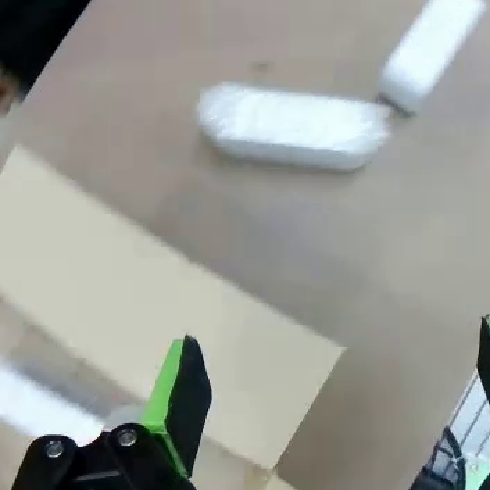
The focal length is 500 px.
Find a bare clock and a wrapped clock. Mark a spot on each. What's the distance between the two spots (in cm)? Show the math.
Bare clock: pixel (433, 47), depth ≈ 47.2 cm
Wrapped clock: pixel (292, 128), depth ≈ 45.0 cm
Gap in the image plane ≈ 16.3 cm
Depth gap = 47.2 - 45.0 = 2.2 cm
Straight-line distance = √(gap in the image plane² + depth gap²) = √(16.3² + 2.2²) = 16.4 cm
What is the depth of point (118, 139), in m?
0.526
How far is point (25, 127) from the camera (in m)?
0.528
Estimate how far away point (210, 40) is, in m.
0.546
